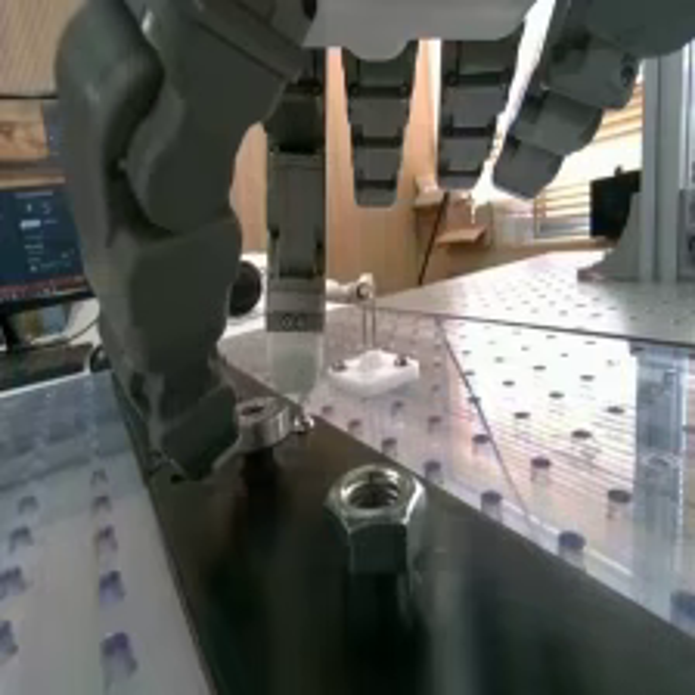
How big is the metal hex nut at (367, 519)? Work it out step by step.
Physical size ≈ 1.7 cm
Opposite edges: (336, 519), (423, 519)
Size in pixels = 423 − 336 = 87 px
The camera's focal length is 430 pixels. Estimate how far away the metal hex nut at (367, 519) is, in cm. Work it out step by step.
Distance from the camera = focal length × physical size ÷ size in pixels = 430 × 1.7 ÷ 87 = 8.4 cm
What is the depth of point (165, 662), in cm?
9.1
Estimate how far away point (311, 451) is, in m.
0.156
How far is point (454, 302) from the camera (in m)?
0.418
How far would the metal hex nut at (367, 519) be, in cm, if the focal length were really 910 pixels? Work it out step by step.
Distance from the camera = focal length × physical size ÷ size in pixels = 910 × 1.7 ÷ 87 = 17.8 cm
